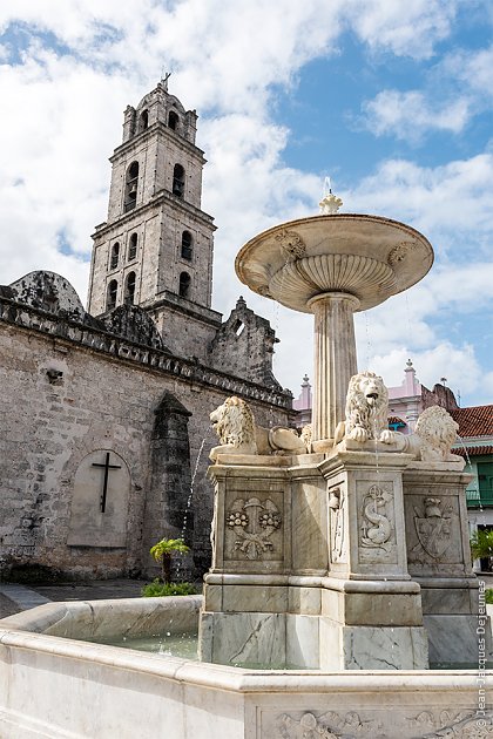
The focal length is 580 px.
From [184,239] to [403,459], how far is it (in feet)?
85.1

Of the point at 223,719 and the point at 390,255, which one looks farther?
the point at 390,255

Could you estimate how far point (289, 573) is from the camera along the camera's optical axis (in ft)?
16.8

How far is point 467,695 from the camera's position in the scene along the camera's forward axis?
9.14 feet

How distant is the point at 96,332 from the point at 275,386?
1065 centimetres

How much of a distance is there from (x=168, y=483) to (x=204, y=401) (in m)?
3.59

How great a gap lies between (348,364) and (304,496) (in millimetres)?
1529

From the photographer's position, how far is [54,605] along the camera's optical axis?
514cm

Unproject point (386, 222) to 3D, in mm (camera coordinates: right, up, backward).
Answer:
(1368, 1437, -5695)

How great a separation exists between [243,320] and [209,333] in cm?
202

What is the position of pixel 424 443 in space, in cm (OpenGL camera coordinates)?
(162, -68, -533)

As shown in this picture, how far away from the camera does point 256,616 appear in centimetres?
498

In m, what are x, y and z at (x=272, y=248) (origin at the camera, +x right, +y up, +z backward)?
(0.28, 1.30, -6.23)

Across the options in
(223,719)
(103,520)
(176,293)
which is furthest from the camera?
(176,293)

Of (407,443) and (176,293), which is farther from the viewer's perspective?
(176,293)

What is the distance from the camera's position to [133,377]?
16.3m

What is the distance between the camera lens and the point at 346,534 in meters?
4.50

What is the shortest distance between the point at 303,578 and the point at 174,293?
893 inches

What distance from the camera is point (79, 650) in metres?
3.29

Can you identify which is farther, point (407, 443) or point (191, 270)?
point (191, 270)

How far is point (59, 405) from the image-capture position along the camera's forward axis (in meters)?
14.4

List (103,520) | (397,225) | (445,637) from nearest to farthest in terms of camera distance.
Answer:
1. (445,637)
2. (397,225)
3. (103,520)

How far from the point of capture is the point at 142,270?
2780cm
